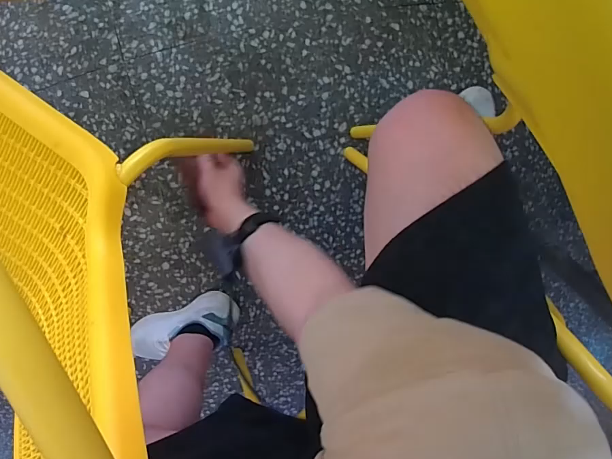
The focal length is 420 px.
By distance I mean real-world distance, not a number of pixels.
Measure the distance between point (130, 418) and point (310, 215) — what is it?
2.175ft

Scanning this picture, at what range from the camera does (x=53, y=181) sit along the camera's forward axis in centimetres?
36.8

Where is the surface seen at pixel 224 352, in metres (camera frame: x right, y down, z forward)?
(-0.192, 0.305, 0.989)

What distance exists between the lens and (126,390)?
252mm

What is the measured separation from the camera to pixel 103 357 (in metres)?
0.272

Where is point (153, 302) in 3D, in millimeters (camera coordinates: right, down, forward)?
(-340, 168, 893)

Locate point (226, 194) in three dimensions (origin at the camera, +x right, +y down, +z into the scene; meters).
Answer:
(-0.111, -0.049, 0.579)

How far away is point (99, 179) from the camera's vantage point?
369 millimetres

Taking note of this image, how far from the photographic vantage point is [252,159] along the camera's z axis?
0.796 meters

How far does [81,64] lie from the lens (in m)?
0.665

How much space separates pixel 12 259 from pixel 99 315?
0.199 m

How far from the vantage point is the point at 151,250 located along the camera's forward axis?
2.764 ft

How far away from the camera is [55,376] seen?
0.381ft

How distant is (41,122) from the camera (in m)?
0.341
